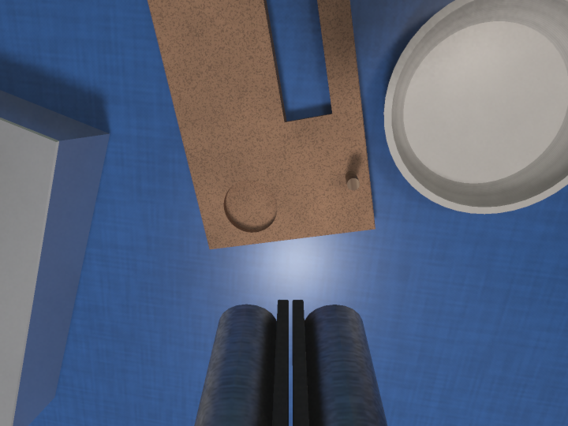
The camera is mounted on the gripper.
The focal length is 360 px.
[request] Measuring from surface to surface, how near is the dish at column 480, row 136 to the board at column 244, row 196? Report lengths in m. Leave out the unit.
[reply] 0.01
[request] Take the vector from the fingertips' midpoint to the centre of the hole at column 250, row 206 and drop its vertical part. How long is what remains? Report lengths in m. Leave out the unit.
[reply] 0.04
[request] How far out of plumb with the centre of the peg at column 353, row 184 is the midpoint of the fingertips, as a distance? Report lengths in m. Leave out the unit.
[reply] 0.02
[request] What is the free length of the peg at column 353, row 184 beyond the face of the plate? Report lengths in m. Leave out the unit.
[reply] 0.02
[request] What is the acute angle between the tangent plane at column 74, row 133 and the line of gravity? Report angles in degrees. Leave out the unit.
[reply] 0
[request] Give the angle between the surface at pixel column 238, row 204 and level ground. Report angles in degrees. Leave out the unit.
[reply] 0
